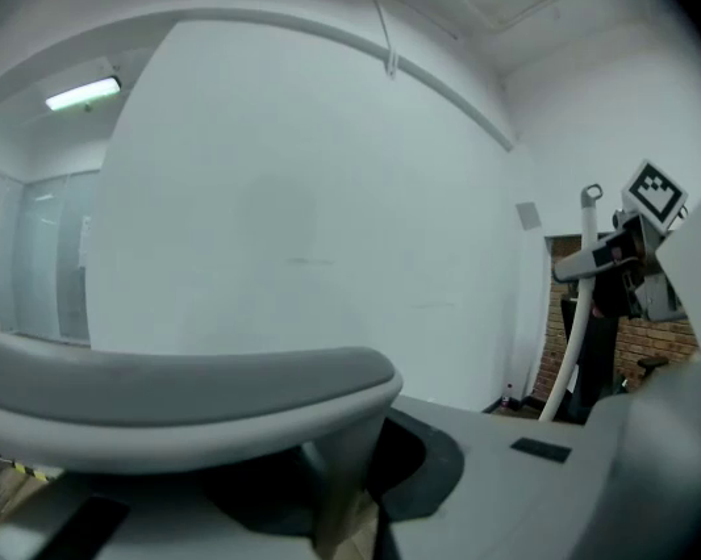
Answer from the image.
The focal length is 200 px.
Prompt: Distance of the spot at pixel column 460, row 343 from the lens? Round it.
Response: Approximately 97 centimeters

Prompt: Distance of the spot at pixel column 313, row 250 from the lens? Round it.
Response: Approximately 61 centimeters

Prompt: Distance of the spot at pixel column 343, row 199 from the lens? Round it.
Response: Approximately 65 centimeters

